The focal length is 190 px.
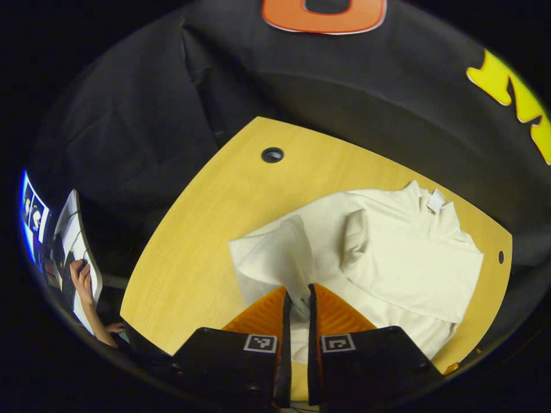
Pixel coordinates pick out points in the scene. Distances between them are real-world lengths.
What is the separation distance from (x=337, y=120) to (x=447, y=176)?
0.335 m

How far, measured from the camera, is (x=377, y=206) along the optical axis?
12.90 inches

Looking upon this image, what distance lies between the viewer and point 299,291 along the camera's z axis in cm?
12.8

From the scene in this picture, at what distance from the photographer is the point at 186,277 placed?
301 mm

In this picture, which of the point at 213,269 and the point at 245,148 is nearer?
the point at 213,269

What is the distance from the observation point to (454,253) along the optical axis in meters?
0.256

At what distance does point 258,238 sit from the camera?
31.2cm

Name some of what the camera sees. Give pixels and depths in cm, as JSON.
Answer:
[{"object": "cream sleeve", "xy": [282, 261], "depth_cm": 15.1}, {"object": "cream garment", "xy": [408, 269], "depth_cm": 26.0}, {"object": "light wooden table", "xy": [213, 229], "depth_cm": 34.8}]

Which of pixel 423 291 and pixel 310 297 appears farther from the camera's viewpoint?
pixel 423 291

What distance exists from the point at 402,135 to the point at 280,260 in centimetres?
39.5

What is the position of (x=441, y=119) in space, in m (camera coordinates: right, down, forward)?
(0.312, -0.204, 0.205)

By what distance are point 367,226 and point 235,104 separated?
0.593m

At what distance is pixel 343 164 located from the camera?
15.98 inches

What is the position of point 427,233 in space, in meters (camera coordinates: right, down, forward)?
(0.325, 0.067, 0.292)

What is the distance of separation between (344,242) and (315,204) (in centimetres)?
10.2

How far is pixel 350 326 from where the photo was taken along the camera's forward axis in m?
0.074

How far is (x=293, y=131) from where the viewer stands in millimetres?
479

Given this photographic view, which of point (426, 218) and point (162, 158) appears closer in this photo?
point (426, 218)
